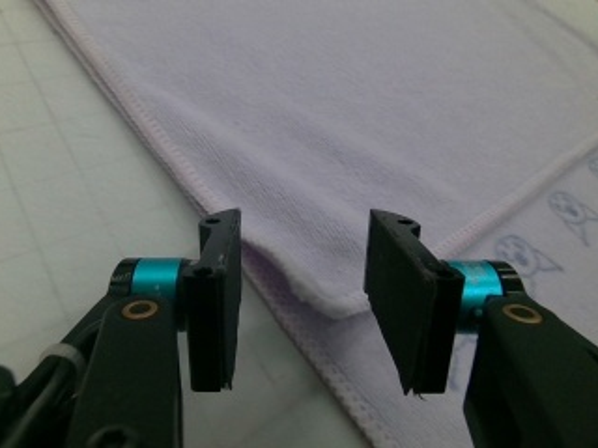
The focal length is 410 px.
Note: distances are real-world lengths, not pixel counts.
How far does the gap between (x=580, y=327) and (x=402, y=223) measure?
105mm

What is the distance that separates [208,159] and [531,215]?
14.4cm

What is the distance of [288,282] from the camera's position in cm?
12.7

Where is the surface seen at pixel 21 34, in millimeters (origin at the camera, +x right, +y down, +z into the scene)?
(-113, -77, 154)

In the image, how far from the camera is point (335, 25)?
0.240 meters

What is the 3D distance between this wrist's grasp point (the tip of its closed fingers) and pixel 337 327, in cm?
2.8

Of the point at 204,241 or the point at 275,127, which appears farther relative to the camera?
the point at 275,127

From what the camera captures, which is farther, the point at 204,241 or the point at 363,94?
the point at 363,94

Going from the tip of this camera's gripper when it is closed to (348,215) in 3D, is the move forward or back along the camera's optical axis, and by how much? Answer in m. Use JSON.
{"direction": "forward", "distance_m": 0.036}

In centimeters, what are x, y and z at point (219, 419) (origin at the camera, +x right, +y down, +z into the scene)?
(-2.0, 4.8, 9.9)

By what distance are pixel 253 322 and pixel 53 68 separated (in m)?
0.126

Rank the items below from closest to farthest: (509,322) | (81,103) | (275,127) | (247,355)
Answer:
(509,322) → (247,355) → (81,103) → (275,127)

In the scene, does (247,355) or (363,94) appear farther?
(363,94)

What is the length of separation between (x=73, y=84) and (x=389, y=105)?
0.472 ft

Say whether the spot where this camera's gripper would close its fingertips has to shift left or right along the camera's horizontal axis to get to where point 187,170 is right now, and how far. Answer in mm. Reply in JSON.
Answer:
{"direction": "left", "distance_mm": 40}

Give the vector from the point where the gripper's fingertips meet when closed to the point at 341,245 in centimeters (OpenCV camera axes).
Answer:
(1.4, 0.0, 2.7)

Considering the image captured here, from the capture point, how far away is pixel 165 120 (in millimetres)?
152

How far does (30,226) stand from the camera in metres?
0.111

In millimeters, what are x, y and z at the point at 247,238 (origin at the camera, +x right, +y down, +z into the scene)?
(-17, 4, 128)

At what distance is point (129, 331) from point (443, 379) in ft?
0.186

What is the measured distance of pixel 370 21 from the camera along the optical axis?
0.257 meters

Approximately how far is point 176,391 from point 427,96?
8.34 inches

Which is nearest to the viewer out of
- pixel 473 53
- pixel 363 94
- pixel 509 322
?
pixel 509 322

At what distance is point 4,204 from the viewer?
0.112 m

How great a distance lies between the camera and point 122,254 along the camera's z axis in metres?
0.115

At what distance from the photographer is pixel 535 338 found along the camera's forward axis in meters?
0.065

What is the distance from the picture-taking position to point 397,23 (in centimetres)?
26.6
